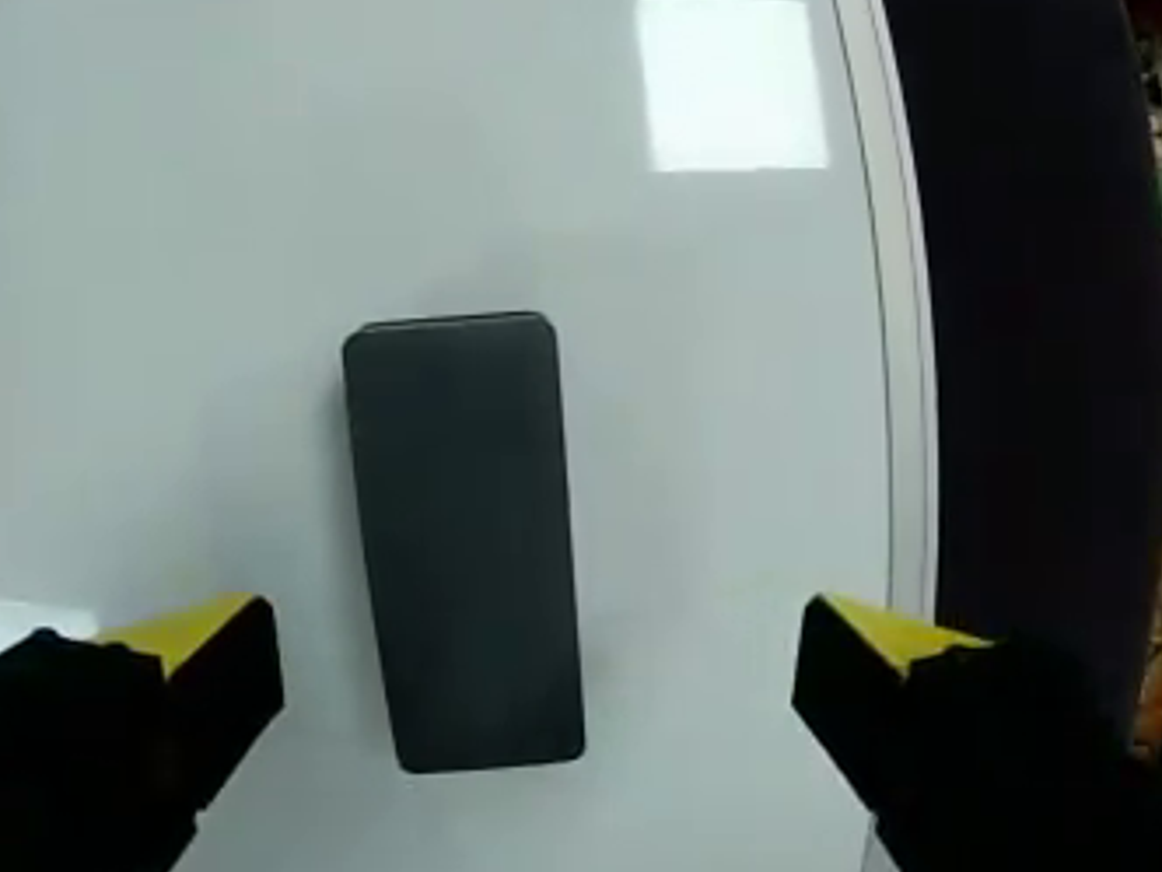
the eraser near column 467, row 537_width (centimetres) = 4.6
